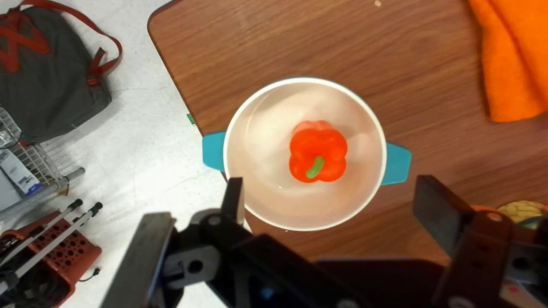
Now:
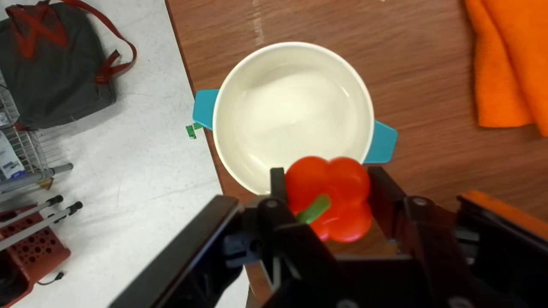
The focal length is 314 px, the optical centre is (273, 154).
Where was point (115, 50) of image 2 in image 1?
[100, 48]
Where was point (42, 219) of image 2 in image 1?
[68, 224]
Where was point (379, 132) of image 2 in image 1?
[393, 154]
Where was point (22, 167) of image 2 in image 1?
[37, 180]
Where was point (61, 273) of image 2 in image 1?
[97, 268]
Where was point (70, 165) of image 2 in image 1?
[82, 169]
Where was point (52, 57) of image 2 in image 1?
[37, 67]
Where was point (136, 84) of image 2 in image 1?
[128, 79]
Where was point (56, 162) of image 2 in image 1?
[68, 168]
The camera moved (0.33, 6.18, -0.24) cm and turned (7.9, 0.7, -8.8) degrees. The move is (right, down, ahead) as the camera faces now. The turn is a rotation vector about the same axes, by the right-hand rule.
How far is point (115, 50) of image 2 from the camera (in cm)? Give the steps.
Same point in image 1: (100, 48)
Lens distortion: small
Corrected for the turn = (100, 48) rotated by (-7.9, -0.7, 8.8) degrees = (117, 69)
Parallax in y = 69 − 50 = 19 px
Pixels from centre = 69 − 154 = -85 px
Depth = (focal length × move down − pixels from centre × move ahead) ÷ parallax = (314 × 6.18 − (-85) × (-0.24)) ÷ 19 = (1940.52 − 20.4) ÷ 19 = 1920.12 ÷ 19 = 101.1 cm
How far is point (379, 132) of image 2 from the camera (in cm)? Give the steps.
Same point in image 1: (393, 154)
Lens distortion: small
Corrected for the turn = (393, 154) rotated by (-7.9, -0.7, 8.8) degrees = (385, 216)
Parallax in y = 216 − 132 = 84 px
Pixels from centre = 216 − 154 = 62 px
Depth = (focal length × move down − pixels from centre × move ahead) ÷ parallax = (314 × 6.18 − 62 × (-0.24)) ÷ 84 = (1940.52 − (-14.88)) ÷ 84 = 1955.4 ÷ 84 = 23.3 cm
